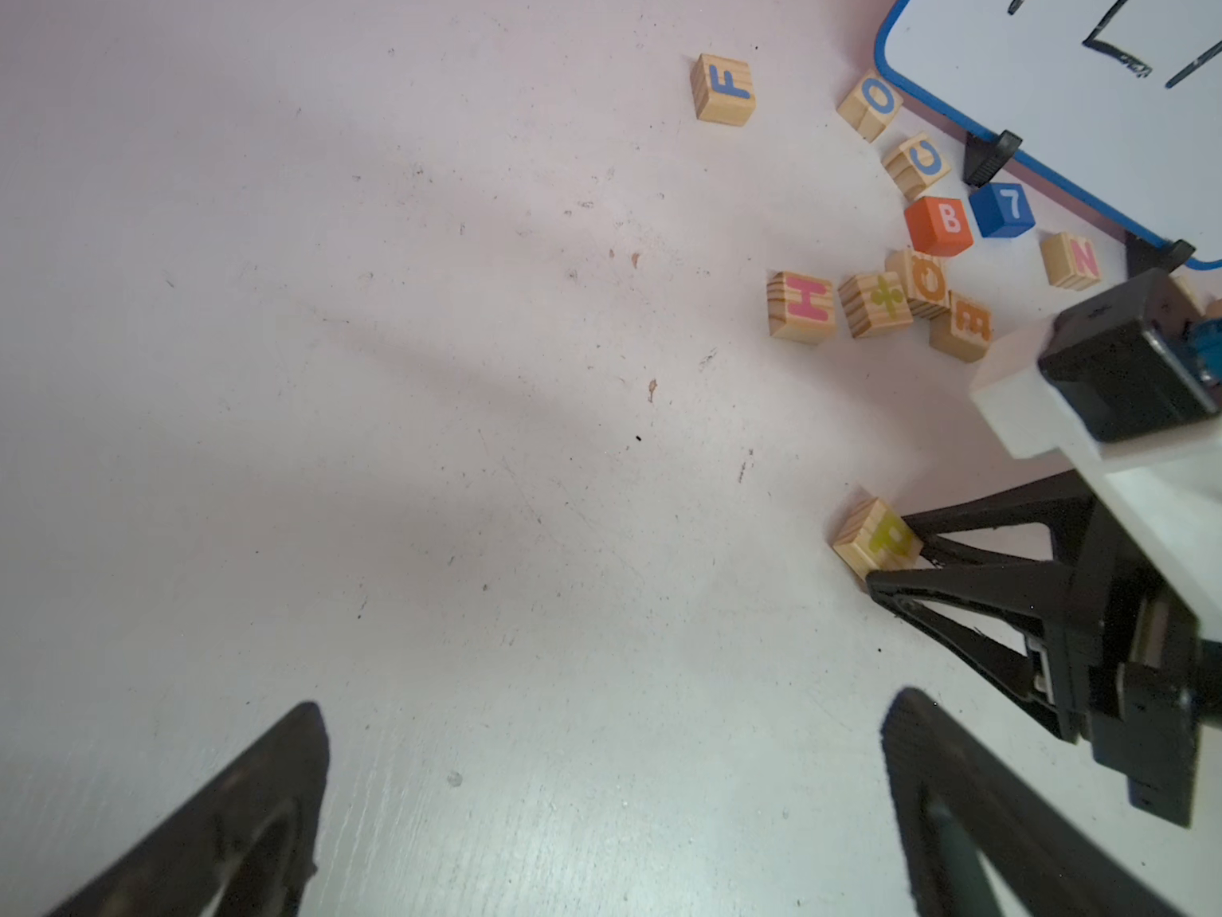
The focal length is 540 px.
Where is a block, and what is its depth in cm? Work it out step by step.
Position in the image: (722, 78)
Opposite edges: (692, 85), (754, 95)
Apparent span = sqrt((754 - 692)^2 + (95 - 85)^2) = 63 px
Physical span: about 3.5 cm
Distance from the camera = focal length * physical span / apparent span = 540 * 3.5 / 63 = 30.0 cm
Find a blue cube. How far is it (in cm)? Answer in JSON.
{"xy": [1004, 214], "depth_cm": 33.3}
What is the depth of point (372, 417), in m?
0.210
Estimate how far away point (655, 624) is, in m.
0.222
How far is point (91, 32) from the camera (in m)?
0.216
